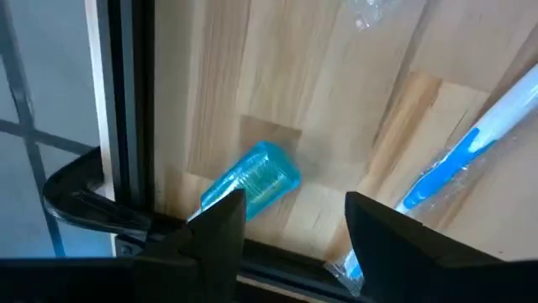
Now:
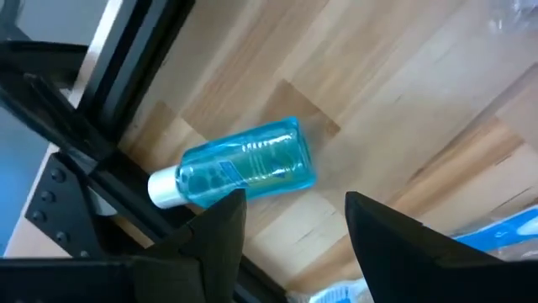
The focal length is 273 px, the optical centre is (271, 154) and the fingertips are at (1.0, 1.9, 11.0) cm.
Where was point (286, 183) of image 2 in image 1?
[280, 189]
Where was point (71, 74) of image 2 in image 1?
[99, 174]
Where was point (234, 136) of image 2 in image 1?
[229, 171]
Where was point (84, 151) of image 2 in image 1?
[134, 228]
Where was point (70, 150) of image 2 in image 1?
[125, 231]
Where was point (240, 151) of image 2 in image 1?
[236, 183]
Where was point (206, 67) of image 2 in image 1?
[185, 127]
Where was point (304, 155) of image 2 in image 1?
[281, 167]
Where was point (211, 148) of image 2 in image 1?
[218, 186]
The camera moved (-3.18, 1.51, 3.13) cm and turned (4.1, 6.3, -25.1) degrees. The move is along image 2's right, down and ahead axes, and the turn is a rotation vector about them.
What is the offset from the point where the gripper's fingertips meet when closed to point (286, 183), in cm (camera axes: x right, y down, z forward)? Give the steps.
In image 1: (280, 189)
Lens distortion: small
Without the rotation = (280, 189) rotated by (-4.1, -6.3, 25.1) degrees = (231, 203)
Disparity in x = 231 - 286 = -55 px
Pixels from centre = 231 - 271 = -40 px
Depth = (focal length × move right - pixels from centre × move ahead) / disparity = (273 × (-3.18) - (-40) × 3.13) / (-55) = (-868.14 - (-125.2)) / (-55) = -742.94 / (-55) = 13.5 cm
Right of the camera = (x - centre x) × depth / focal length = (286 - 271) × 13.5 / 273 = 0.7 cm
Down from the camera = (y - centre y) × depth / focal length = (183 - 154) × 13.5 / 273 = 1.4 cm
Offset = (right, down, depth) - fingertips = (0.7, 1.4, 13.5) - (1.0, 1.9, 11.0) = (-0.3, -0.5, 2.5) cm
Between the fingers? no
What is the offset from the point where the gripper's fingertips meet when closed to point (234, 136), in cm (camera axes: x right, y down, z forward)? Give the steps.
In image 1: (229, 171)
Lens distortion: small
Without the rotation = (229, 171) rotated by (-4.1, -6.3, 25.1) degrees = (191, 164)
Disparity in x = 191 - 234 = -43 px
Pixels from centre = 191 - 271 = -80 px
Depth = (focal length × move right - pixels from centre × move ahead) / disparity = (273 × (-3.18) - (-80) × 3.13) / (-43) = (-868.14 - (-250.4)) / (-43) = -617.74 / (-43) = 14.4 cm
Right of the camera = (x - centre x) × depth / focal length = (234 - 271) × 14.4 / 273 = -2.0 cm
Down from the camera = (y - centre y) × depth / focal length = (136 - 154) × 14.4 / 273 = -0.9 cm
Offset = (right, down, depth) - fingertips = (-2.0, -0.9, 14.4) - (1.0, 1.9, 11.0) = (-3.0, -2.8, 3.4) cm
Between the fingers? no
